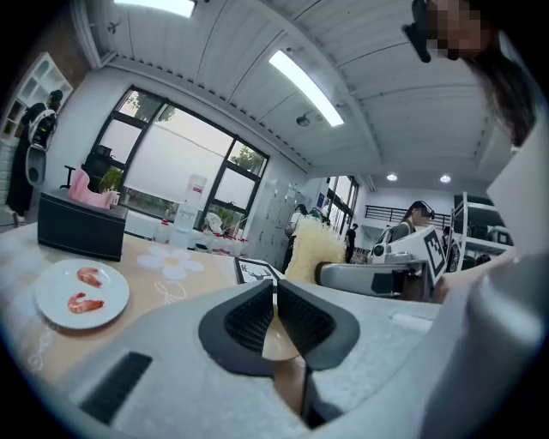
> As seen in the photo, which lies farther from the camera: the surface at 286,112 or the surface at 336,201?
the surface at 336,201
> Camera-to-scrubber range?
about 0.13 meters
> For this image, determine the depth of the surface at 273,155.
about 3.08 meters
